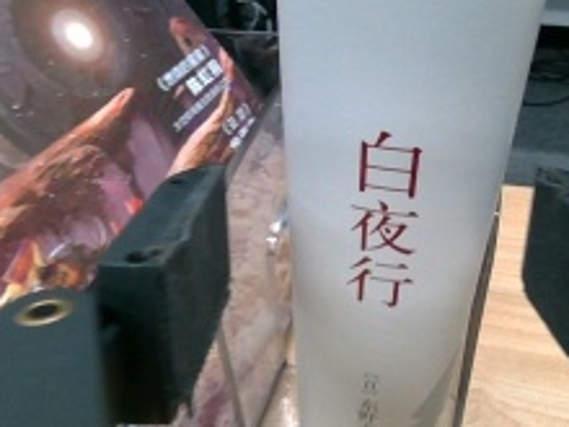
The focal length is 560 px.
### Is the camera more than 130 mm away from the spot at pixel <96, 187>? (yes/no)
yes

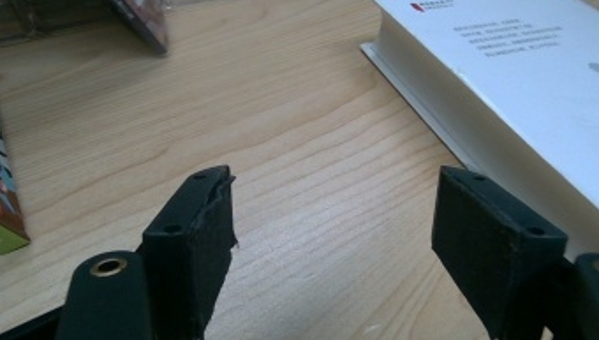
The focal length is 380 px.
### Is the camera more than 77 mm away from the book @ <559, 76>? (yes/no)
yes

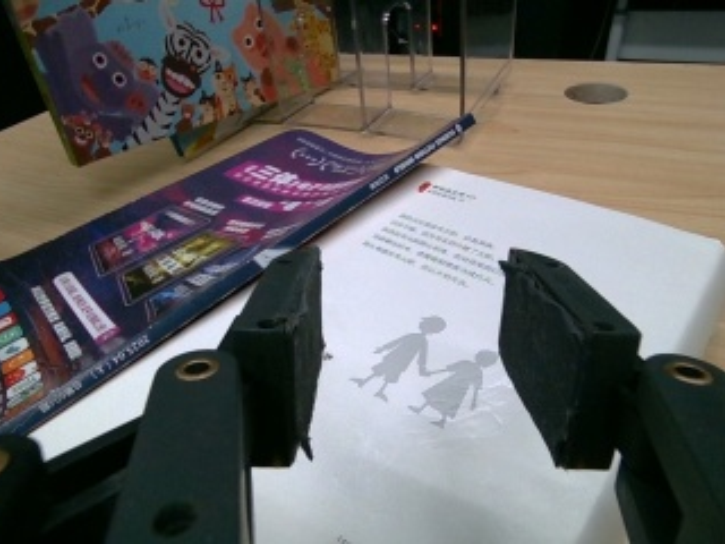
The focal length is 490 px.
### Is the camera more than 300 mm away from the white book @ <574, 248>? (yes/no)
no

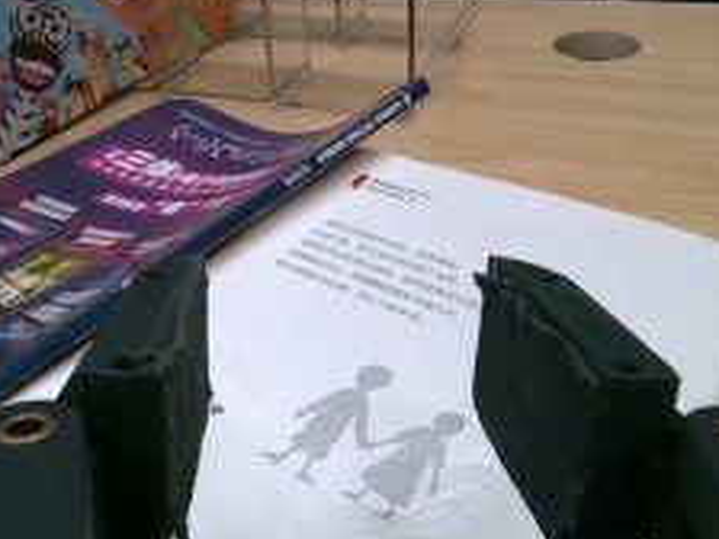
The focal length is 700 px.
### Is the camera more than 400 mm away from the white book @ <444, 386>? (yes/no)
no

